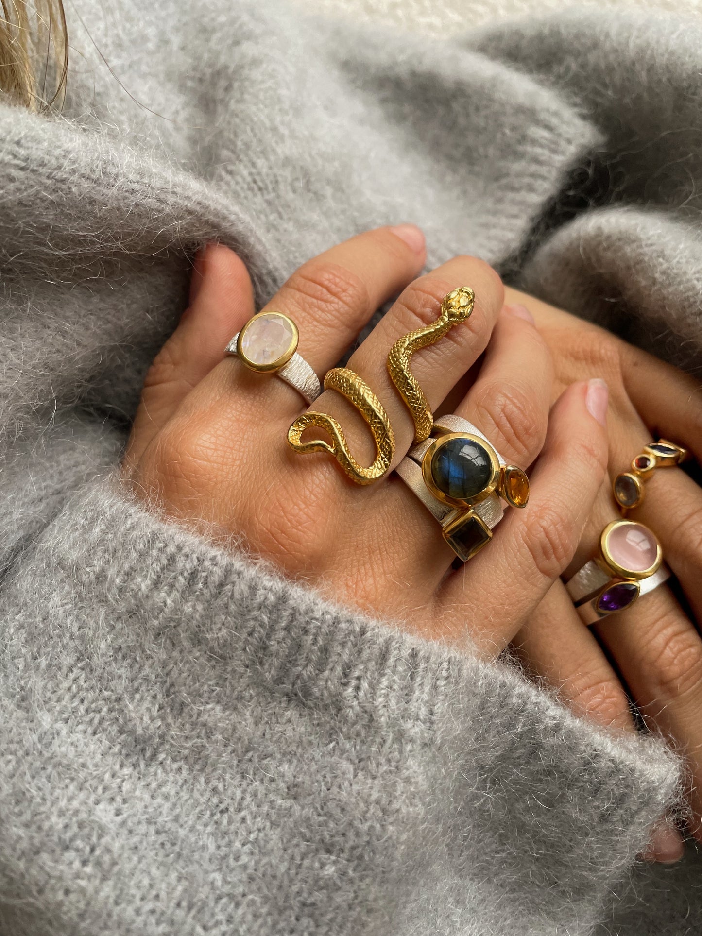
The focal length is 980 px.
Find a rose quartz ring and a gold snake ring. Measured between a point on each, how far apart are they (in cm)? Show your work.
Rose quartz ring: at (618, 571), depth: about 18.6 cm
Gold snake ring: at (418, 341), depth: about 17.3 cm
Difference across the image: about 5.7 cm
Depth difference = 18.6 - 17.3 = 1.3 cm
Straight-line distance = sqrt(difference across the image^2 + depth difference^2) = sqrt(5.7^2 + 1.3^2) = 5.8 cm
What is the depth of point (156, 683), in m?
0.16
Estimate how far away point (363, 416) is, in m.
0.17
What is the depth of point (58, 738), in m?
0.15
